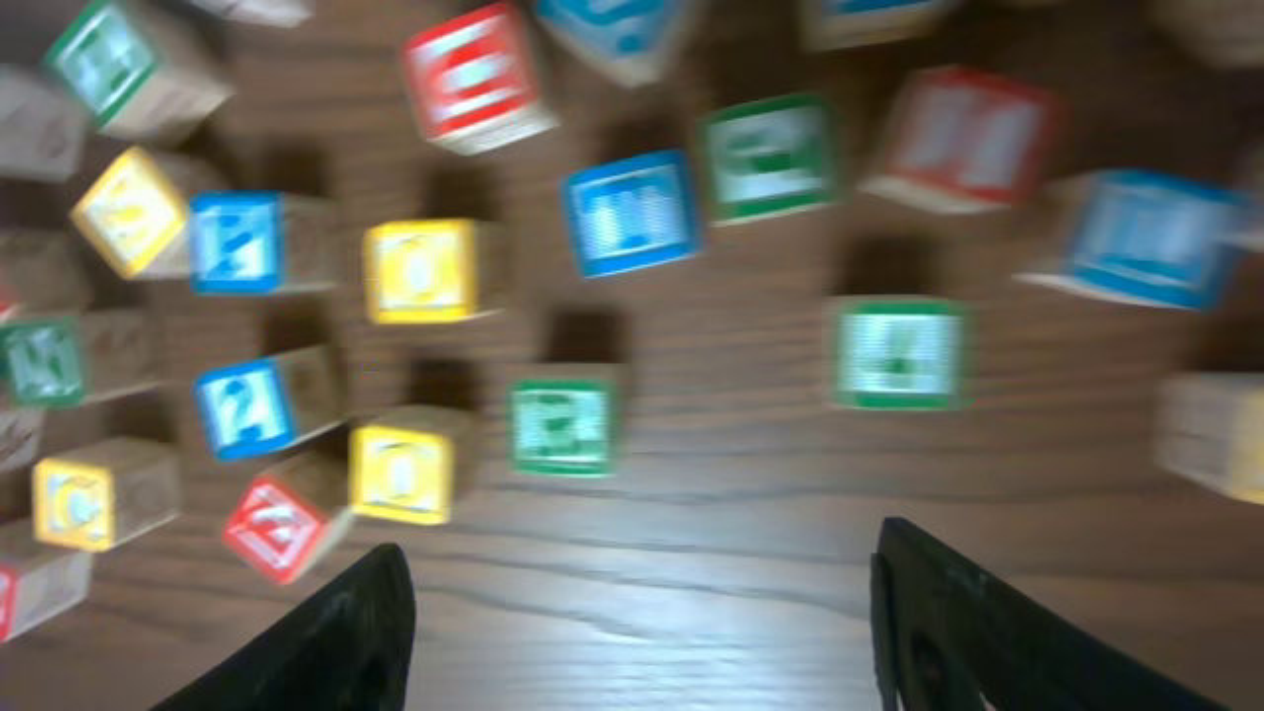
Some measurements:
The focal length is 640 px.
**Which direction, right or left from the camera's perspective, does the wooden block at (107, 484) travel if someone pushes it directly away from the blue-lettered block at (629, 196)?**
left

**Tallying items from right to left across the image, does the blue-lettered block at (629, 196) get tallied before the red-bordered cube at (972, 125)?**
no

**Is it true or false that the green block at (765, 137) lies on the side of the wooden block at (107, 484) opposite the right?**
false

